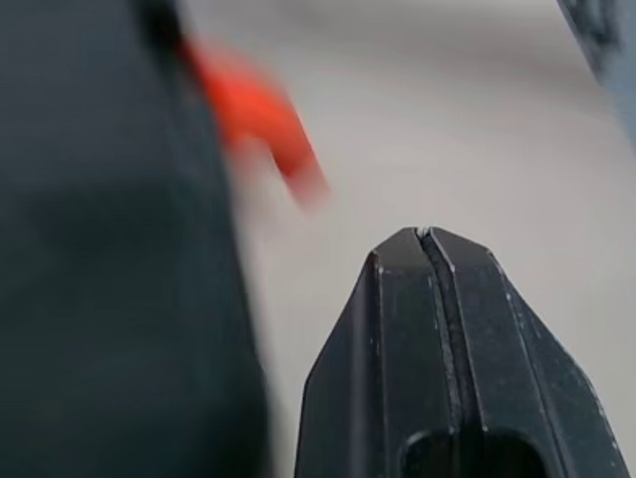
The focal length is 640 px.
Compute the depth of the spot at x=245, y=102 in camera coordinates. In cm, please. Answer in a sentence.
It's about 15.3 cm away.

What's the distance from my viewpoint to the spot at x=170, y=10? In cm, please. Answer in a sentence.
The depth is 16.3 cm.

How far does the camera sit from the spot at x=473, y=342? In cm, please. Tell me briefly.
Looks like 6.6 cm.

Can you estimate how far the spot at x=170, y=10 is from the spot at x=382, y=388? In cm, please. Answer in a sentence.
It comes to 13.3 cm.

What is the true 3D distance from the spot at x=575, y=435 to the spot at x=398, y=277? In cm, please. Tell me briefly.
Best guess: 2.5 cm.

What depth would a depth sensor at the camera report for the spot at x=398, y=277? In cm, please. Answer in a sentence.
It's about 7.3 cm away.

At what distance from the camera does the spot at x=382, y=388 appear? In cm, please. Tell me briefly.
Maybe 6.1 cm.

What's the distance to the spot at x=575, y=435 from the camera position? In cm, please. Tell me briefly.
5.9 cm or so.

